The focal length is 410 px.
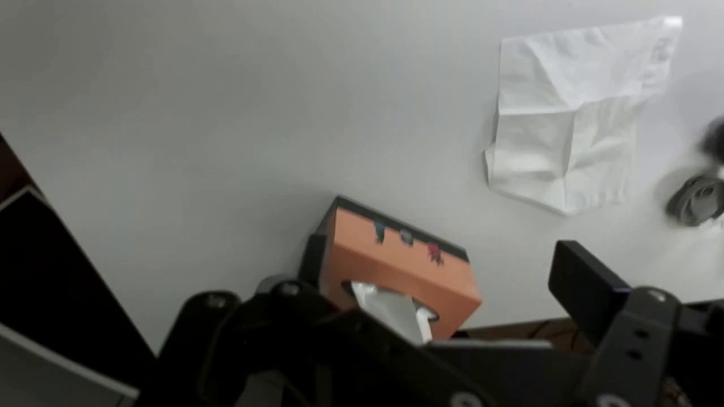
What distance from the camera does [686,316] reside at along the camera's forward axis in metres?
0.114

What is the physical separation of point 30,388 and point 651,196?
154.5 centimetres

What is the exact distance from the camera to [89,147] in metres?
0.583

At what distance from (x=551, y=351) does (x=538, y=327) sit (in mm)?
1960

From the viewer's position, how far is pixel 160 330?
0.787 meters

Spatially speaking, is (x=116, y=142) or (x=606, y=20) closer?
(x=606, y=20)

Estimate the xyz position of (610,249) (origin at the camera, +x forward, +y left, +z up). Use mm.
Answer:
(695, -412, -73)

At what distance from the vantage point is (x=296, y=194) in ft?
2.060

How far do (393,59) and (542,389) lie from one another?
49.4cm

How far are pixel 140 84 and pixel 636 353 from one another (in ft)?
1.961

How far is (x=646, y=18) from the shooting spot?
1.648ft

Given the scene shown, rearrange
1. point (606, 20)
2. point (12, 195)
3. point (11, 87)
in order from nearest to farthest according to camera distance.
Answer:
1. point (606, 20)
2. point (11, 87)
3. point (12, 195)

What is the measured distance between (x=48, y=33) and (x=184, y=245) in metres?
0.336

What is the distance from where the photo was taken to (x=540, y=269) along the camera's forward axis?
2.350ft

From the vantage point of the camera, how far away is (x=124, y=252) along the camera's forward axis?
68.6 cm

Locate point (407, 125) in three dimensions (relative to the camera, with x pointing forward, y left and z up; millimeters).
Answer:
(572, -60, 110)

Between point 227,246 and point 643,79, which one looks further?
point 227,246

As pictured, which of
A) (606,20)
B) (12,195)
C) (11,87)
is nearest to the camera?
(606,20)

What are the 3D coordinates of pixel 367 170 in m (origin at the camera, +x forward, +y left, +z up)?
(0.607, -0.006, 0.052)

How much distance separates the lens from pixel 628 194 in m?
0.637

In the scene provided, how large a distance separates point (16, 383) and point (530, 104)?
1.437 meters

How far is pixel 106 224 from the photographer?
2.147 ft

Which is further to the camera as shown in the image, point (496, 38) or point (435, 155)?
point (435, 155)
